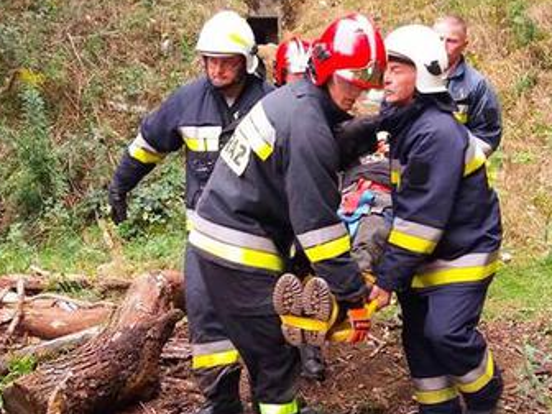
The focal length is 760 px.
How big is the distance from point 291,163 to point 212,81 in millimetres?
1273

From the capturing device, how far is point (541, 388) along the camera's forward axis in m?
4.13

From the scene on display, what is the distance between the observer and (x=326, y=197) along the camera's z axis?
3.23 m

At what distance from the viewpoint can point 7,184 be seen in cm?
880

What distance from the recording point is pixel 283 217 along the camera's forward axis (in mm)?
3499

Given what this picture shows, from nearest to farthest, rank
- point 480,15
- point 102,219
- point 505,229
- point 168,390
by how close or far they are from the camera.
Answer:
point 168,390, point 505,229, point 102,219, point 480,15

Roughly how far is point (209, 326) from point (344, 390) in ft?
3.31

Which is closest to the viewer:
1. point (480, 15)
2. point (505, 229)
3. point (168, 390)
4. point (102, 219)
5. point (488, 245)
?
point (488, 245)

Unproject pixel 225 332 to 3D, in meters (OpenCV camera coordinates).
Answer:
(-0.25, 0.64, 3.96)

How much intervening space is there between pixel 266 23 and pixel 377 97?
8.24 m

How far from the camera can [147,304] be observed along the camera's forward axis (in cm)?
475

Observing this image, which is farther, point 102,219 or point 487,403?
point 102,219

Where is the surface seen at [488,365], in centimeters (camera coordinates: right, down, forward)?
(108, 80, 386)

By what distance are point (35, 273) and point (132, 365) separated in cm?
261

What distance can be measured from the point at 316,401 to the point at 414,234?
4.71ft

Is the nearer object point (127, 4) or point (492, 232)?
point (492, 232)

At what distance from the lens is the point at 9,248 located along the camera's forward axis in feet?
25.8

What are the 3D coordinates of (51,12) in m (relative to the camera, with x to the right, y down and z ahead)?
(-3.21, -2.80, 11.03)

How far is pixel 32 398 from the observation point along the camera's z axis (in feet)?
13.8

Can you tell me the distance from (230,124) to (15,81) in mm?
6751

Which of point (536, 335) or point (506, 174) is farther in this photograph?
point (506, 174)

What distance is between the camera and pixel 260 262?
347 cm

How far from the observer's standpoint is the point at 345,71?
3.27 m
